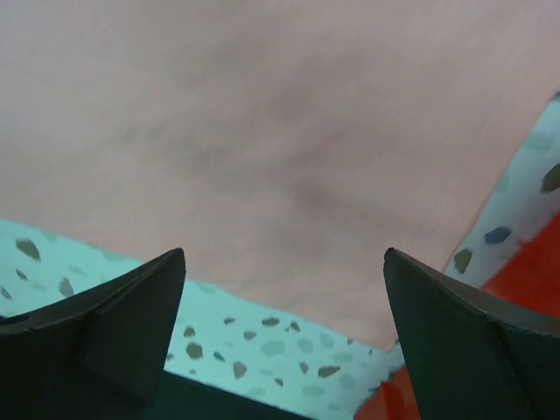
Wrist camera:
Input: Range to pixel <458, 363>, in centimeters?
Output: Approx. 8.5 centimeters
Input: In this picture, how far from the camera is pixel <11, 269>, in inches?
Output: Approx. 10.3 inches
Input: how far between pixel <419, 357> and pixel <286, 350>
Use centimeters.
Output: Approx. 18.1 centimeters
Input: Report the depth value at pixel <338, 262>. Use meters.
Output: Approx. 0.233 meters
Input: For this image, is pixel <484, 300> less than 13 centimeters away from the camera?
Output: Yes
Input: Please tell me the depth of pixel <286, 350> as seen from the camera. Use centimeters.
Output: Approx. 27.4 centimeters
